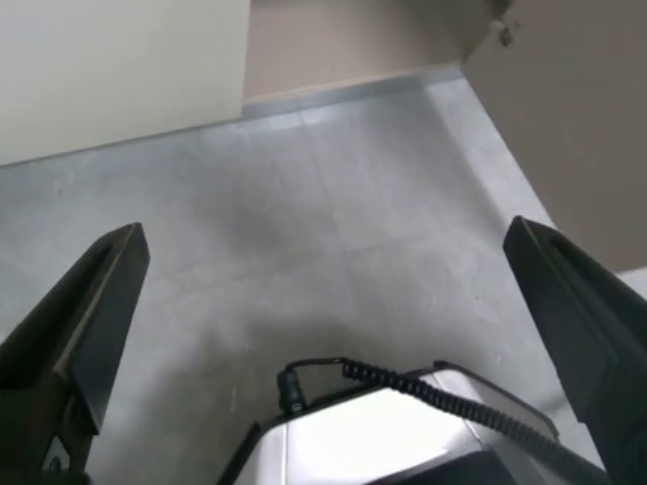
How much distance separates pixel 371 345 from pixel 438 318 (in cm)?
12.7

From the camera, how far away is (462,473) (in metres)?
0.546

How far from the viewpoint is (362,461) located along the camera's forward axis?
51.9 cm

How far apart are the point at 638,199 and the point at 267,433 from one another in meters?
0.518

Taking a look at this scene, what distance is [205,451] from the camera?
0.707 metres

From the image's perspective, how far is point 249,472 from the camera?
49.3 centimetres

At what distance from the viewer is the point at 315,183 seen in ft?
2.754

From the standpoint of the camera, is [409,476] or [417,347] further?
[417,347]

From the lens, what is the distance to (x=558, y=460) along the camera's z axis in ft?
1.876

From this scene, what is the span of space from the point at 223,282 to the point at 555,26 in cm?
57.1

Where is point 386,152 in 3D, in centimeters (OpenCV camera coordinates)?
(10.9, -15.7, 88.2)

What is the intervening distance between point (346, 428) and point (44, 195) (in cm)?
56.7

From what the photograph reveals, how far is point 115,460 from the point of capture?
676 mm

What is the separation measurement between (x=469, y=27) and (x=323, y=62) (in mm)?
251

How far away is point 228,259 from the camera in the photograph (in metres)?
0.775

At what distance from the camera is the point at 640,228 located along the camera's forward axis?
2.059 feet

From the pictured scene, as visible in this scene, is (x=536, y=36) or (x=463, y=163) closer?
(x=536, y=36)

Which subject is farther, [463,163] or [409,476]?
[463,163]

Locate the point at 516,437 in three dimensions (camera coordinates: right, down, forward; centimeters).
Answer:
(21.6, 22.0, 55.7)

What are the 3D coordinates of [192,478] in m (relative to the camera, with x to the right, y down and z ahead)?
(-0.192, 0.346, 0.696)

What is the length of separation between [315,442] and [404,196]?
48.7 centimetres
